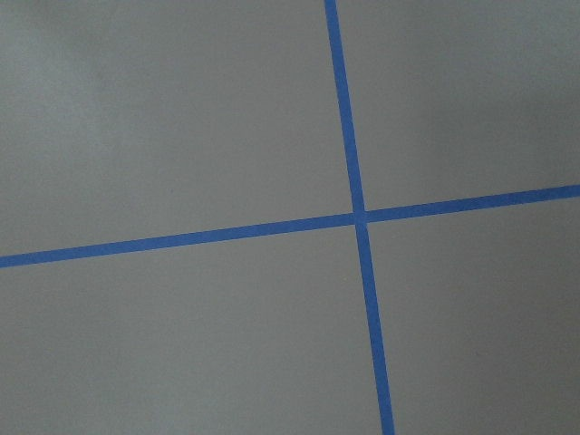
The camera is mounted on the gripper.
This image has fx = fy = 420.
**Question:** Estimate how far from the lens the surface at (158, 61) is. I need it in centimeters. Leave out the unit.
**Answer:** 37.6

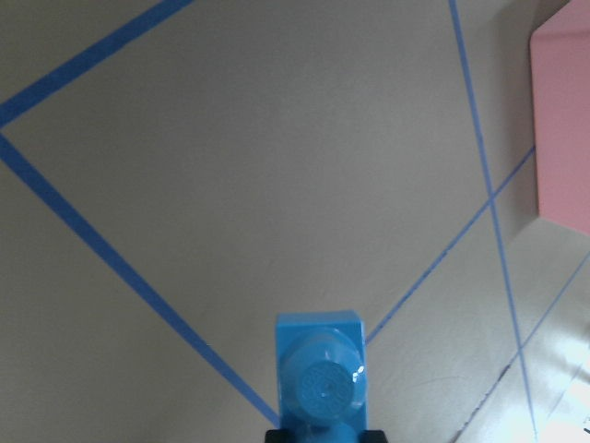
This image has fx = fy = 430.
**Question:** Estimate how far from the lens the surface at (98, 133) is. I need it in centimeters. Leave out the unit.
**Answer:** 26.5

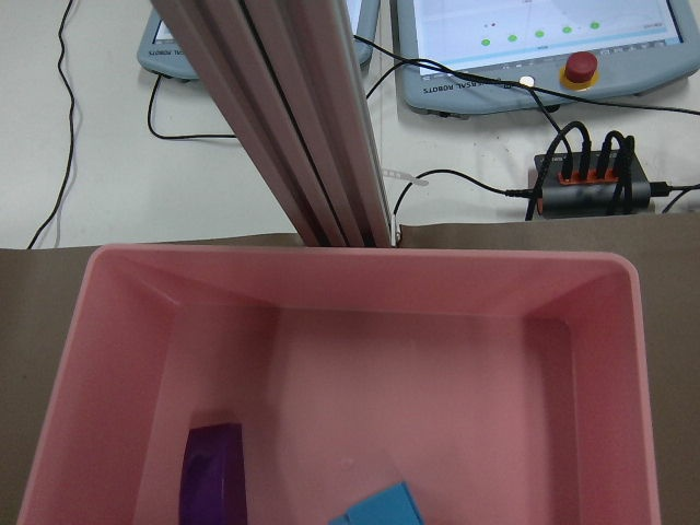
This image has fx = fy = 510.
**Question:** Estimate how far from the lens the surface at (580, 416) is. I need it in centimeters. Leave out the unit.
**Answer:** 33.0

